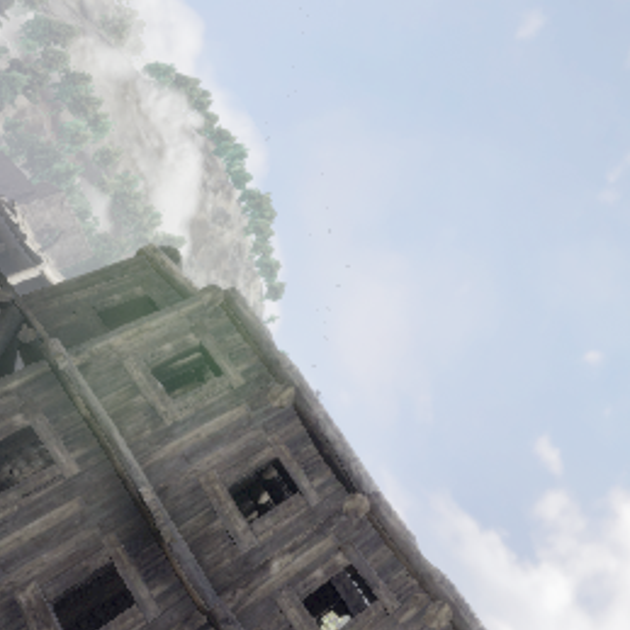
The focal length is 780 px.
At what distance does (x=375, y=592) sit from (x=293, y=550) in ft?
4.75

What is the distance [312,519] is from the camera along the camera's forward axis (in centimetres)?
1299

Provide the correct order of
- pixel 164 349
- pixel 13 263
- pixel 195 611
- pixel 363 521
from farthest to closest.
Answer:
pixel 13 263 → pixel 164 349 → pixel 363 521 → pixel 195 611

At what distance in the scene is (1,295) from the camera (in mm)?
16039

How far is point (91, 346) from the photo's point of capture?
1367 cm

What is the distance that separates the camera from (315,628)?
40.0ft

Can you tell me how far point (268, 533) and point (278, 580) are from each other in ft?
2.34

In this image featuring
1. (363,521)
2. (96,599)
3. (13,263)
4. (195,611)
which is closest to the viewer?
(195,611)

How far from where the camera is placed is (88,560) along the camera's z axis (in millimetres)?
12308

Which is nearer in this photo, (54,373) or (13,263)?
(54,373)

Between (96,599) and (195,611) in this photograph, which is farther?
(96,599)

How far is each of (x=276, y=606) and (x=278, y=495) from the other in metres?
5.08

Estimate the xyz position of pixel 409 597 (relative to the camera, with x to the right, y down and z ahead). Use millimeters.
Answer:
(1626, 4499, 12589)

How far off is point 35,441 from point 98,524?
395cm

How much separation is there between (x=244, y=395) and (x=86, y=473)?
257cm

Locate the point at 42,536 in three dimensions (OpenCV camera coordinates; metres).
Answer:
(-3.64, 3.12, 12.42)

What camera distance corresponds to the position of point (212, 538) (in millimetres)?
12700

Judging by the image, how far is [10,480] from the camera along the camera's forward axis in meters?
16.9

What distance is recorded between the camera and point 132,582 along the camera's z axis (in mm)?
12184

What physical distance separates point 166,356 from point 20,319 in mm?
3896

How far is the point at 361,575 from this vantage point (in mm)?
12595

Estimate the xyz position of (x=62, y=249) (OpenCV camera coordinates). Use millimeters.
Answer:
(-19560, -5533, 70322)
